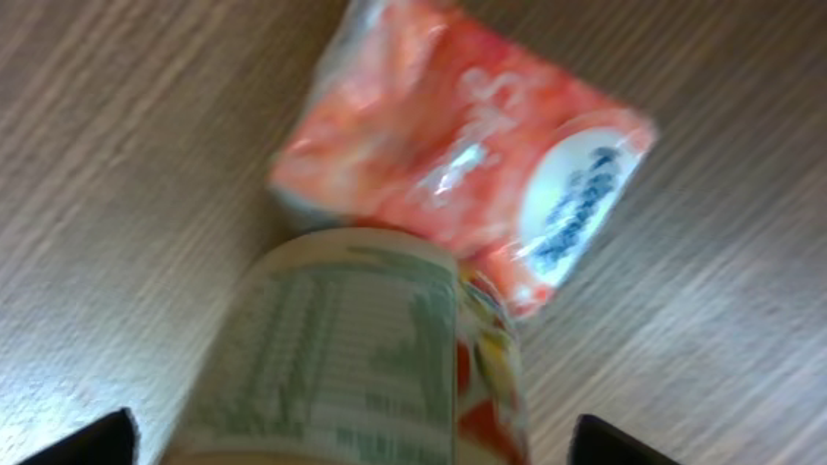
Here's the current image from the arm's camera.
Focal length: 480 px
Prompt: how far is the bag at pixel (461, 147) away from the gripper tips
Give it in mm. Just the number.
Response: 67

